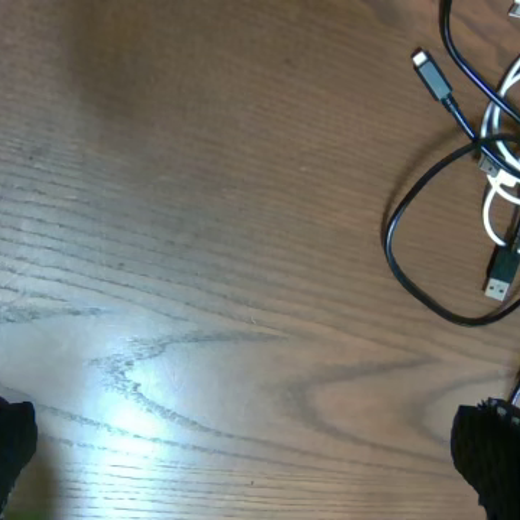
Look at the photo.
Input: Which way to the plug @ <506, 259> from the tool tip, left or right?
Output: right
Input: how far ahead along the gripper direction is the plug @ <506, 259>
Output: 202mm
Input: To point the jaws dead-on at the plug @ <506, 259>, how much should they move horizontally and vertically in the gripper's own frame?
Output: right by 168mm; down by 60mm
